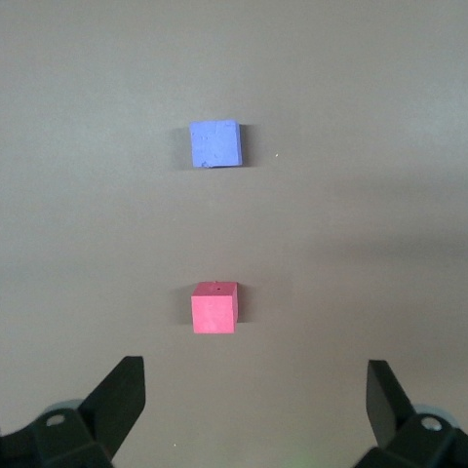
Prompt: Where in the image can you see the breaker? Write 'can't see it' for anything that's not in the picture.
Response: can't see it

